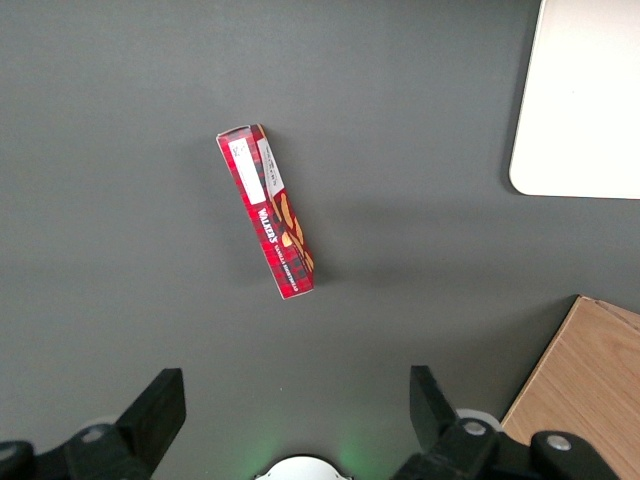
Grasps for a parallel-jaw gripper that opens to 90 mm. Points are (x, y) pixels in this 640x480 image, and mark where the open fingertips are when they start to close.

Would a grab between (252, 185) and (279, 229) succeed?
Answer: No

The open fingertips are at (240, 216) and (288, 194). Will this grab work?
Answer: Yes

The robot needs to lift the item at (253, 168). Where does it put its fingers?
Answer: [[248, 219], [286, 206]]

